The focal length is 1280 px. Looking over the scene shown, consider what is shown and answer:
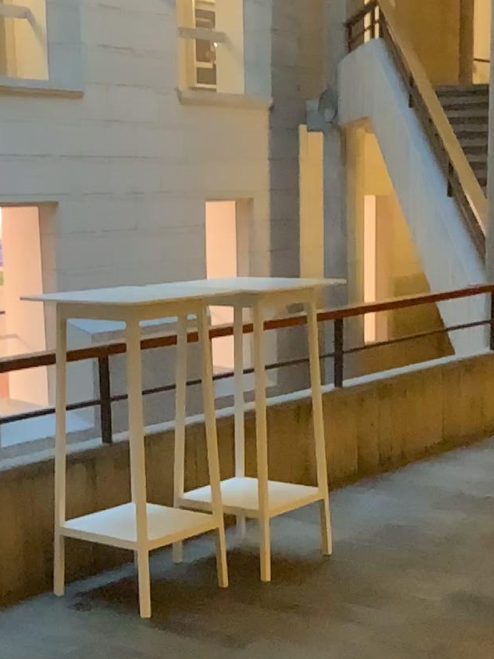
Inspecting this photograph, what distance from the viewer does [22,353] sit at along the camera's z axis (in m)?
4.69

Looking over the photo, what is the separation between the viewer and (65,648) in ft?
14.3

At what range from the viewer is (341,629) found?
4472 millimetres

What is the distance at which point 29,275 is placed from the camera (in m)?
4.72

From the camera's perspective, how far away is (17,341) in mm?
4698

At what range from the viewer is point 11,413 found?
474 cm
